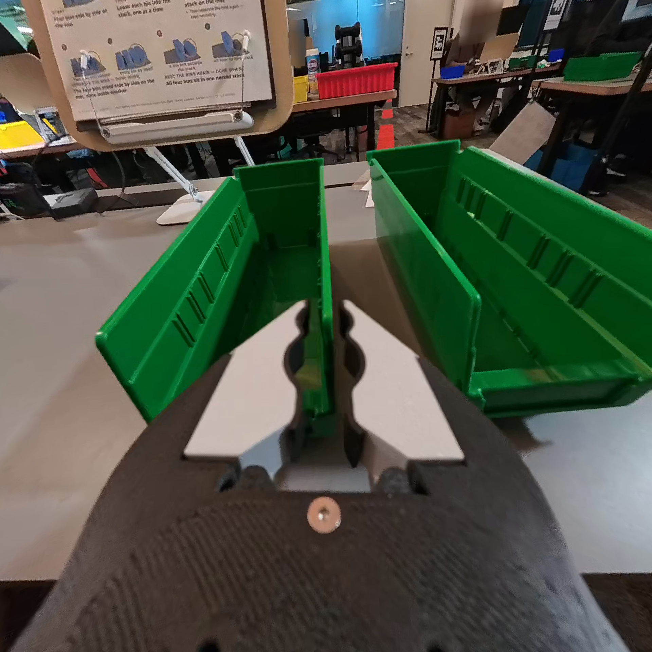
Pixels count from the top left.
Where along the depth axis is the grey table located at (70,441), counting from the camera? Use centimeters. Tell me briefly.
The camera is 19.7 cm from the grey table located at (70,441).
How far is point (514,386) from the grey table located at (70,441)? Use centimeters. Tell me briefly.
Around 29.1 cm.
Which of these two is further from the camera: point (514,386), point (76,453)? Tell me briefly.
I think point (76,453).
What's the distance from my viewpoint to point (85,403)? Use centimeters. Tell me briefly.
The depth is 22.1 cm.
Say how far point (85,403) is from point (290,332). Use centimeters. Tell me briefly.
Somewhere around 22.1 cm.
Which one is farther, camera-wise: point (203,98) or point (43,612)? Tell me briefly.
Point (203,98) is further.
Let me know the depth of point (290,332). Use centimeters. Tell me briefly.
10.8 cm.
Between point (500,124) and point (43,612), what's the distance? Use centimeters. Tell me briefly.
It comes to 521.5 cm.
